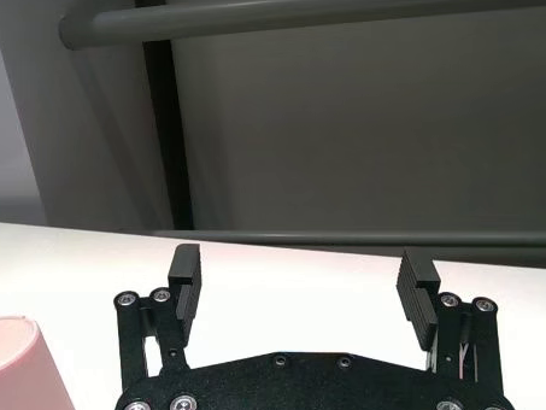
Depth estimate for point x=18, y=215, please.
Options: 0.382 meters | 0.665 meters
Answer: 0.665 meters
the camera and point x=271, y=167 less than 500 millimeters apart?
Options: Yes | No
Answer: No
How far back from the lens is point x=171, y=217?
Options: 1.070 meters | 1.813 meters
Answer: 1.070 meters
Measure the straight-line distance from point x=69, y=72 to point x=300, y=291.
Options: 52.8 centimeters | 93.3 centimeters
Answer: 52.8 centimeters
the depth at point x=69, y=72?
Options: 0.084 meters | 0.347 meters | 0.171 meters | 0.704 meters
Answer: 0.704 meters
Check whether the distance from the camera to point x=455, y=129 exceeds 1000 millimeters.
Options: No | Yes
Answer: No
